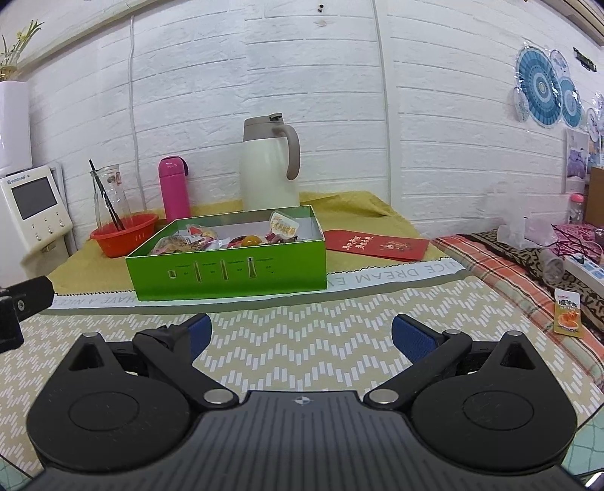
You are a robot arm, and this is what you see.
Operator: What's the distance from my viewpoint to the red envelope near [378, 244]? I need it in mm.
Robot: about 504 mm
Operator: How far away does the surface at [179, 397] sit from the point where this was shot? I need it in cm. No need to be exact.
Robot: about 5 cm
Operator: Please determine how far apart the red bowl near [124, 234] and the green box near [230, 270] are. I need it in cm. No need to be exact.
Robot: about 35 cm
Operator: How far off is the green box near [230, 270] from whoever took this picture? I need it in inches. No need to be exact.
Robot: about 14 in
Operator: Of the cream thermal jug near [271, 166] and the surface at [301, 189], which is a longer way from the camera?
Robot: the surface at [301, 189]
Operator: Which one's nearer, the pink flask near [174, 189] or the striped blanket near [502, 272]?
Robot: the striped blanket
